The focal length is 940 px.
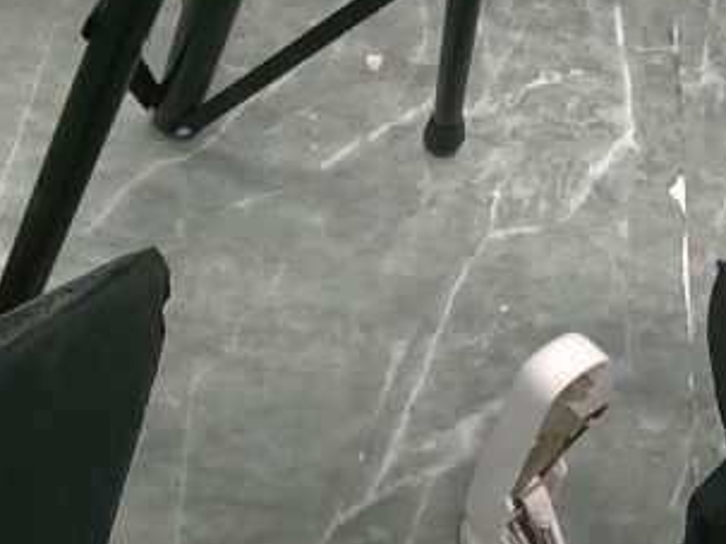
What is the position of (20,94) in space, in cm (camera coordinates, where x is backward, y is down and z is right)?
(-38.7, -7.2, -13.6)

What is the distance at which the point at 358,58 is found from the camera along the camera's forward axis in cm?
45.1

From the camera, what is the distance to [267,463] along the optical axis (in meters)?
0.36

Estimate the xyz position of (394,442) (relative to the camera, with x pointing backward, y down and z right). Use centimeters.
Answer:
(-38.1, 6.6, 1.3)

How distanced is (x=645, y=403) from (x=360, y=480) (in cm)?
14.2

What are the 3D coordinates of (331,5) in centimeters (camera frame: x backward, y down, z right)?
(-45.8, -13.2, -1.5)

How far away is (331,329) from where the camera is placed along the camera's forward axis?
1.284ft

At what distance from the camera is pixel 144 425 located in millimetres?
354

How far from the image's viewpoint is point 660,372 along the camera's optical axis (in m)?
0.43

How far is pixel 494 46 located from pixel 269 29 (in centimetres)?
12.1

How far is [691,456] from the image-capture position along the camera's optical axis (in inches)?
16.67

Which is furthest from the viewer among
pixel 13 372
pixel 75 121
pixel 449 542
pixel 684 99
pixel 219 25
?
pixel 684 99

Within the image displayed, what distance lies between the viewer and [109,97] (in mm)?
245

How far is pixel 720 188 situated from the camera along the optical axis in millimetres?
498

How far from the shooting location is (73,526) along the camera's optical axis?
0.409ft

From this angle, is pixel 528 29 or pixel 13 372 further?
pixel 528 29

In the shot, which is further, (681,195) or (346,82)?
(681,195)

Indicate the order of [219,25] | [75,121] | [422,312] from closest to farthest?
[75,121]
[219,25]
[422,312]

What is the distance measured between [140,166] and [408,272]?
0.395ft

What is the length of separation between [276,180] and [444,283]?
0.09m

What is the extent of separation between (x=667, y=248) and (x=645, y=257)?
0.053 ft

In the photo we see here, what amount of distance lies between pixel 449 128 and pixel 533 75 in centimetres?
8.8

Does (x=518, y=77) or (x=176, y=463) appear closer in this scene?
(x=176, y=463)
